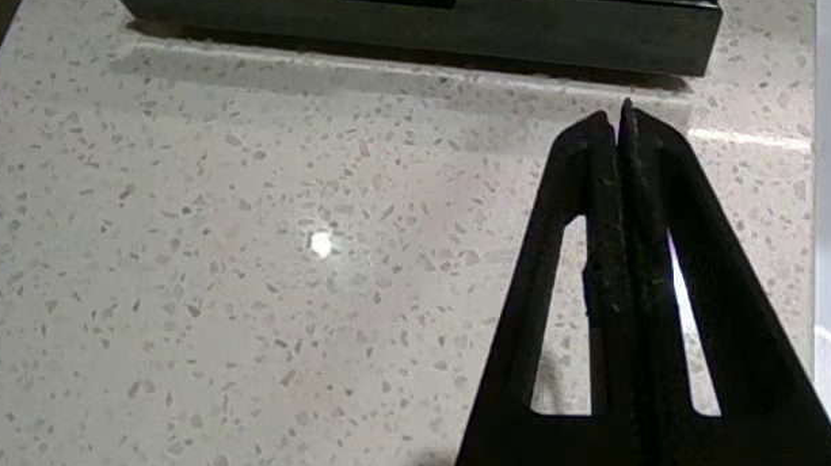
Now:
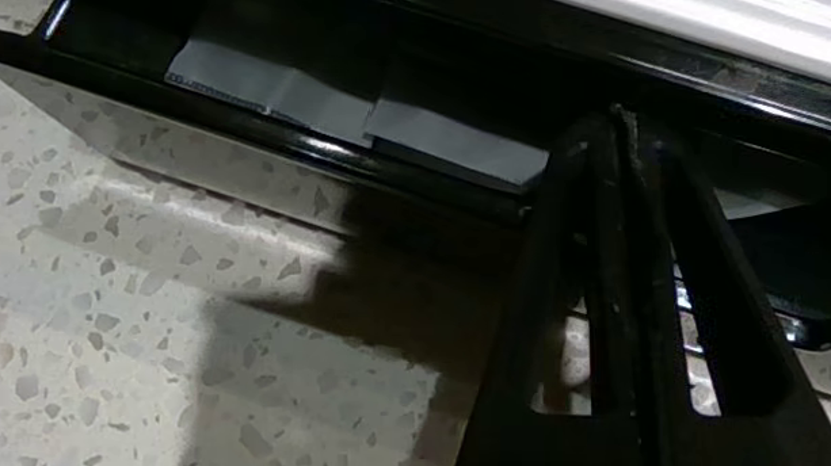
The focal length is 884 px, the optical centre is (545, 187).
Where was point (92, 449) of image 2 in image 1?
[154, 158]
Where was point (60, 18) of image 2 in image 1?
out of view
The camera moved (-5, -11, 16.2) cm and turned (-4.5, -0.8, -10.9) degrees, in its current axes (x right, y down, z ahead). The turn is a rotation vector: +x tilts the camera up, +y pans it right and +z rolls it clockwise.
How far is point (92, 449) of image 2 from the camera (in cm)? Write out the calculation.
In image 1: (154, 158)
Lens distortion: small
With the camera's turn undone = (154, 158) rotated by (4.5, 0.8, 10.9) degrees = (184, 16)
Parallax in y = 16 - 449 = -433 px
Pixels from centre = 16 - 187 = -171 px
Depth = (focal length · move down - pixels from centre · move ahead) / parallax = (884 · (-11) - (-171) · 16.2) / (-433) = (-9724 - (-2770.2)) / (-433) = -6953.8 / (-433) = 16.1 cm
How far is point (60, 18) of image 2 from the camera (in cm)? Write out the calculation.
In image 1: out of view, so can't triangulate
Estimated depth ≈ 13.0 cm
